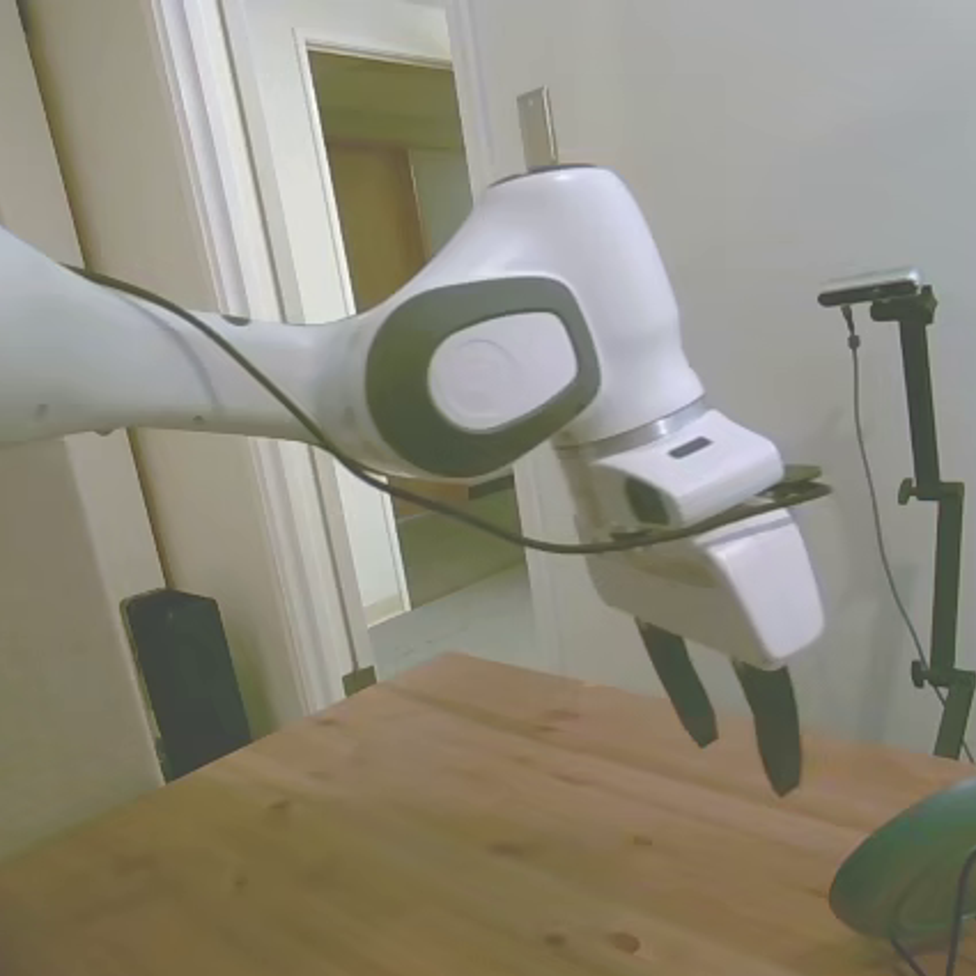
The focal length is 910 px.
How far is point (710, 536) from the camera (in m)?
0.422
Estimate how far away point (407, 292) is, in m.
0.412
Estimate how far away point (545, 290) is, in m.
0.413
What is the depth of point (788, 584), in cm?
42.9
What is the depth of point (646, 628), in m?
0.576
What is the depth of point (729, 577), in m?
0.423
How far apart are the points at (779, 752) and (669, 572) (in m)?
0.117
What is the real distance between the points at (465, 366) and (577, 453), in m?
0.091
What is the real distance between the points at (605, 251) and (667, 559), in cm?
16.3
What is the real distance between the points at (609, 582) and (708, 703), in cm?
10.2
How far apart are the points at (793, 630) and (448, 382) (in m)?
0.197
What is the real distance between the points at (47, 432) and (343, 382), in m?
0.131
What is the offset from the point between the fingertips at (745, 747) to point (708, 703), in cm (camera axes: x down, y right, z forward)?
-2.1, -1.8, 3.4
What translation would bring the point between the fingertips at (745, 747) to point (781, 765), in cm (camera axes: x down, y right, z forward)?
0.0, 1.2, -4.8
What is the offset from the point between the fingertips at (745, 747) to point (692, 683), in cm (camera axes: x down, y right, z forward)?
-3.5, -2.9, 2.7
